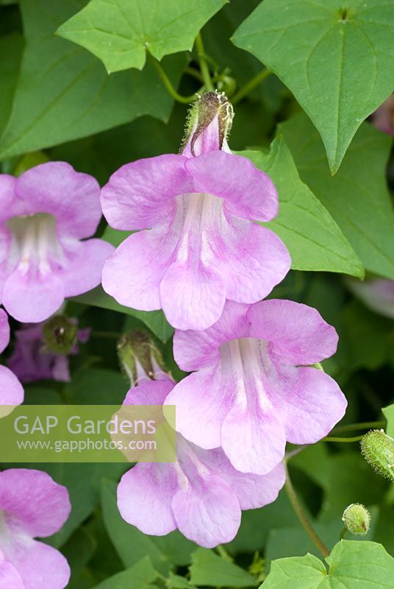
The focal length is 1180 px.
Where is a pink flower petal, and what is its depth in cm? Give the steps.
Pixel: (235, 184)
Edges: (190, 158), (277, 210)
Span in pixels = sqrt((277 - 190)**2 + (210 - 158)**2) = 101 px
Actual span ~ 2.4 cm
Distance from the camera = focal length * actual span / span in pixels = 1180 * 2.4 / 101 = 28.0 cm
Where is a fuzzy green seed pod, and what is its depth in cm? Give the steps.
Pixel: (59, 334)
Edges: (58, 353), (61, 315)
Span in pixels = sqrt((61 - 58)**2 + (353 - 315)**2) = 38 px
Actual span ~ 1.2 cm
Distance from the camera = focal length * actual span / span in pixels = 1180 * 1.2 / 38 = 37.3 cm
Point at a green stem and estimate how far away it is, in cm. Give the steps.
Pixel: (303, 515)
Edges: (284, 462), (324, 556)
Span in pixels = sqrt((324 - 284)**2 + (556 - 462)**2) = 102 px
Actual span ~ 2.9 cm
Distance from the camera = focal length * actual span / span in pixels = 1180 * 2.9 / 102 = 33.5 cm
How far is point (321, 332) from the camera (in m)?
0.29
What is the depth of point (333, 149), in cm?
29.1
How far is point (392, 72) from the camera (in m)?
0.30
